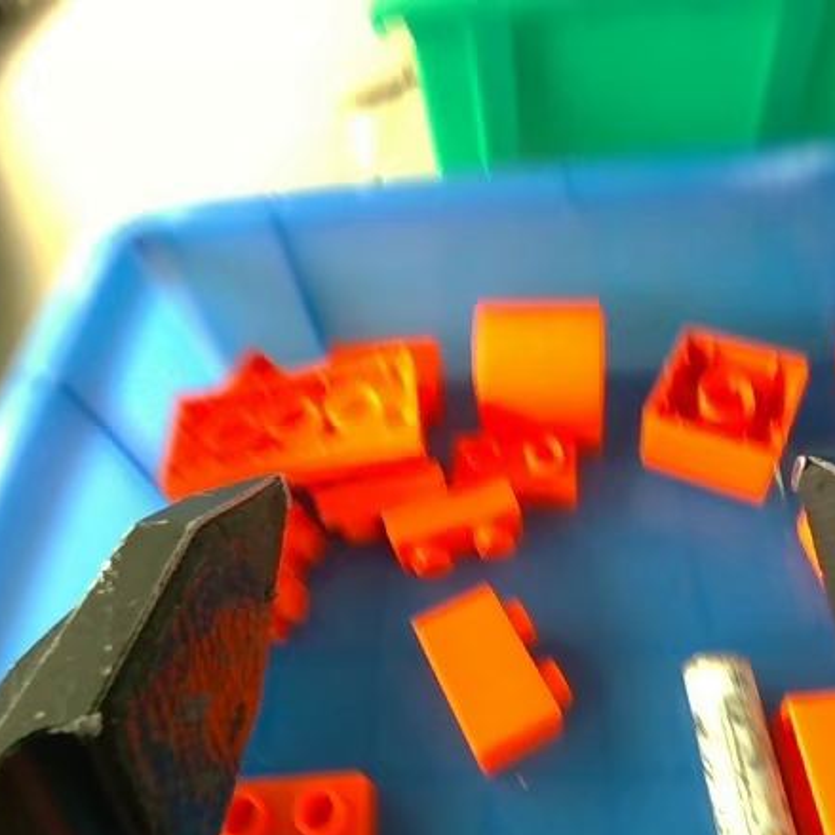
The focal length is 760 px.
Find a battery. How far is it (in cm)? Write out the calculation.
Position in the image: (744, 771)
Edge pixels: (707, 794), (780, 778)
Size in the image = sqrt((780 - 707)^2 + (794 - 778)^2) = 75 px
Physical size: about 1.4 cm
Distance = focal length * physical size / size in the image = 760 * 1.4 / 75 = 14.2 cm
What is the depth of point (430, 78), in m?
0.21
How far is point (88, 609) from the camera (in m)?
0.06
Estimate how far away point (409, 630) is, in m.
0.17
